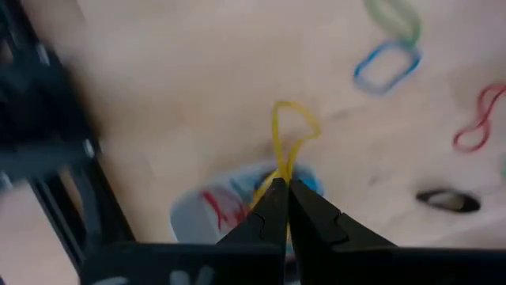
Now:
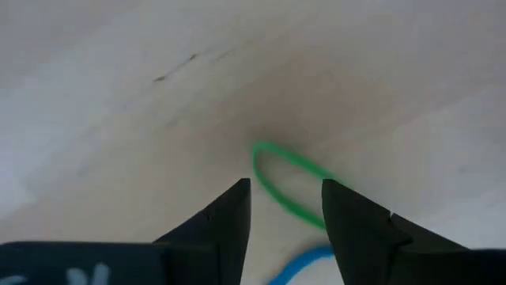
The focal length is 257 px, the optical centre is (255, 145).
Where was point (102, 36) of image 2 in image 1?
out of view
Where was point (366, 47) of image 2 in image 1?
out of view
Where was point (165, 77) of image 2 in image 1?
out of view
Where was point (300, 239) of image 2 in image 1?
[380, 36]
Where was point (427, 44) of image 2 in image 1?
out of view
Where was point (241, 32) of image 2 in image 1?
out of view
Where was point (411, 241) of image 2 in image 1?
on the gripper
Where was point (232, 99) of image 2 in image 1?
out of view
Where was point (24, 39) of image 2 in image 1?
out of view
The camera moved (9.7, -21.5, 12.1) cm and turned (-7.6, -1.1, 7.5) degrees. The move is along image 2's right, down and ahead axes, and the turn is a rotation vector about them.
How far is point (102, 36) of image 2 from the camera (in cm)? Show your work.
Match in image 1: out of view, so can't triangulate
Depth by eye ≈ 10.1 cm
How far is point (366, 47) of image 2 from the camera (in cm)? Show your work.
Match in image 1: out of view, so can't triangulate
Depth by eye ≈ 10.1 cm
